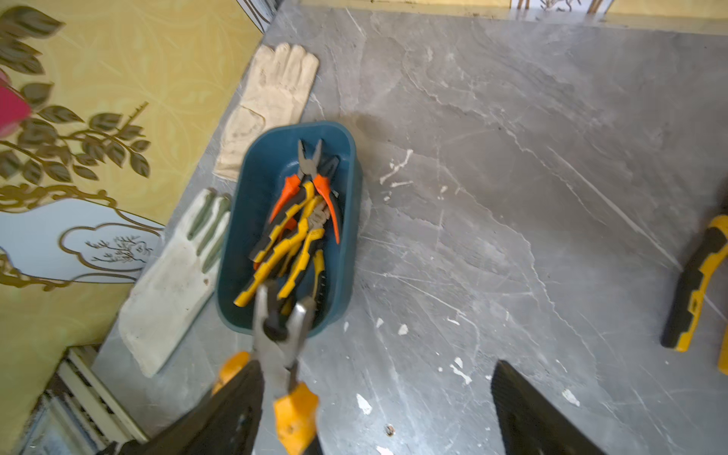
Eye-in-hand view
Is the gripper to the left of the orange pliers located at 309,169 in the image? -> no
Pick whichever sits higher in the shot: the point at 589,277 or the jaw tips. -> the point at 589,277
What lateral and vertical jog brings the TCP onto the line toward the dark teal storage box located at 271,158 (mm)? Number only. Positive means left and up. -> 146, 8
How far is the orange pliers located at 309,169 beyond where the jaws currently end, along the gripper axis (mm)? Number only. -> 271
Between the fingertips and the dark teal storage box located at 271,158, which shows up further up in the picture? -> the dark teal storage box located at 271,158
